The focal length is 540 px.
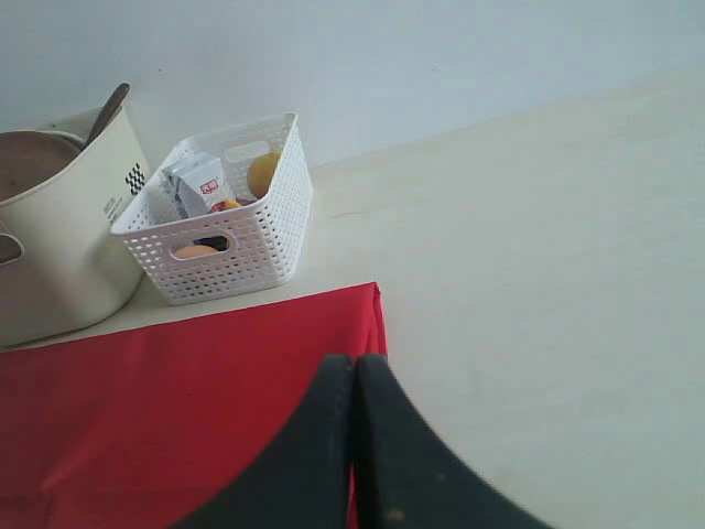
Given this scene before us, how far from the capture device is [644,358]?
1.066 ft

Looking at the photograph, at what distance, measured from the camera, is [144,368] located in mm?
427

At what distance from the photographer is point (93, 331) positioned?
50.8cm

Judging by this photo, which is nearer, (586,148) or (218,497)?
(218,497)

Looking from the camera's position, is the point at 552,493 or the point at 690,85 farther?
the point at 690,85

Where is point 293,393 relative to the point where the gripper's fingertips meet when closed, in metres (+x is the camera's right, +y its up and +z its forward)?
(-0.037, -0.068, 0.239)

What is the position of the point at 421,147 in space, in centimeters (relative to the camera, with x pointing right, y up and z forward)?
(8.5, 11.5, 65.4)

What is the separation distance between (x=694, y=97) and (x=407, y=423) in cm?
63.3

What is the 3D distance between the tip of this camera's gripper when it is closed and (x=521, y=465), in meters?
0.21

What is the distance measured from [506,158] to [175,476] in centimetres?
43.1

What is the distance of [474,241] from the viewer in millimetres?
466

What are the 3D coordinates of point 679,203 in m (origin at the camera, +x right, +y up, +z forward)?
(0.263, 0.032, 0.438)

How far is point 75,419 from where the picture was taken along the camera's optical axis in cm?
40.2

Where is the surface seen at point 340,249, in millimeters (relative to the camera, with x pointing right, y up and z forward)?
(-9, -6, 511)

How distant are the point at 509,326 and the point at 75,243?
368mm

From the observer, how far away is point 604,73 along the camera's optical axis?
636 millimetres

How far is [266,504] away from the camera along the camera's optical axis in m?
0.07

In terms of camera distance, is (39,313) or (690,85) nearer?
(39,313)

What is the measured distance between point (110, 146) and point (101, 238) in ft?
0.33

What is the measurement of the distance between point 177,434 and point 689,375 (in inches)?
12.32

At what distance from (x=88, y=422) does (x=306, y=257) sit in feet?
0.73

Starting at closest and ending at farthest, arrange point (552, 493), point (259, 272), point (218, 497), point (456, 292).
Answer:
1. point (218, 497)
2. point (552, 493)
3. point (456, 292)
4. point (259, 272)

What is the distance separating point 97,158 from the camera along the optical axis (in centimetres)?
51.2

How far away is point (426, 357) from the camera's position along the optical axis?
0.37 metres

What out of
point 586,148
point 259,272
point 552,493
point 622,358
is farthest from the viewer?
point 586,148

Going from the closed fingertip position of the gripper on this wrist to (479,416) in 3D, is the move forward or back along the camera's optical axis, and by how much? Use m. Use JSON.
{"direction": "forward", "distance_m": 0.201}

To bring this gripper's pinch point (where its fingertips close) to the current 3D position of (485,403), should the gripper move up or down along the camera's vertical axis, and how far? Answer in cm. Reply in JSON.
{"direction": "down", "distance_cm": 6.4}
